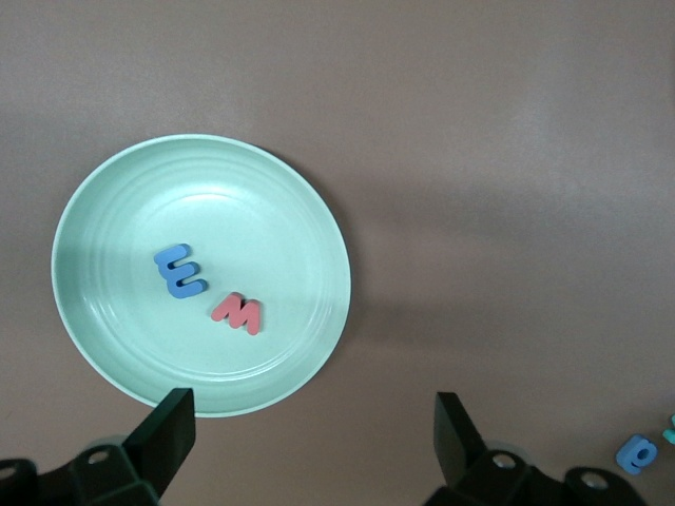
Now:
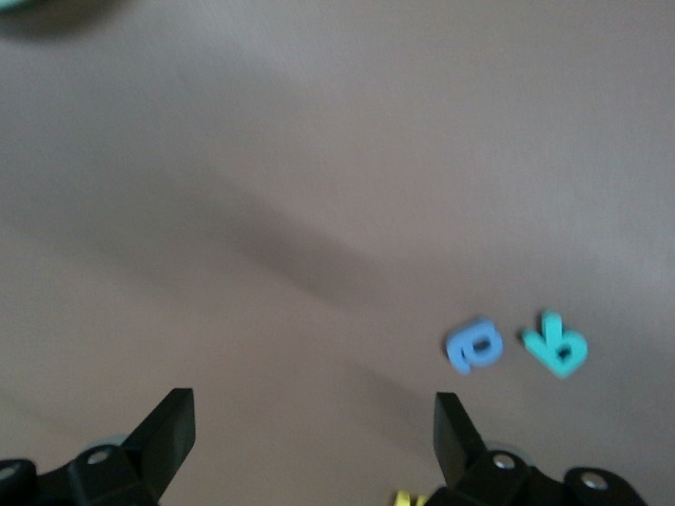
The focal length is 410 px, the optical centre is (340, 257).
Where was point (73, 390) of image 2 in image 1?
out of view
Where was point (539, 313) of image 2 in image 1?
[669, 419]
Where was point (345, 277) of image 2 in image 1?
[537, 448]
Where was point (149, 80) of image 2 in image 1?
[370, 386]
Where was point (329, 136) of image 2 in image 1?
[503, 372]
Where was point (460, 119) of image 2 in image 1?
[582, 332]
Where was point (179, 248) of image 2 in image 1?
[418, 477]
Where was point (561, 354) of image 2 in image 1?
out of view
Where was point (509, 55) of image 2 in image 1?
[601, 287]
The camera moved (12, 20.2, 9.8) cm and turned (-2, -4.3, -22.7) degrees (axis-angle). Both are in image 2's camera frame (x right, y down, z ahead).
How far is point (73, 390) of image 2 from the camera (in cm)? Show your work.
Same point in image 1: out of view, so can't triangulate
Depth: about 29.7 cm
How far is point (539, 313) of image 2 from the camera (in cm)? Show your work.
Same point in image 1: (669, 419)
Lens distortion: small
Without the rotation = (669, 419) rotated by (2, 4.3, 22.7) degrees = (624, 536)
Shift in y = 536 - 313 = 223 px
Pixels from centre = 536 - 257 = 279 px
Depth = (focal length * move down - pixels from centre * move ahead) / shift = (410 * 20.2 - 279 * 9.8) / 223 = (8282 - 2734.2) / 223 = 5547.8 / 223 = 24.9 cm
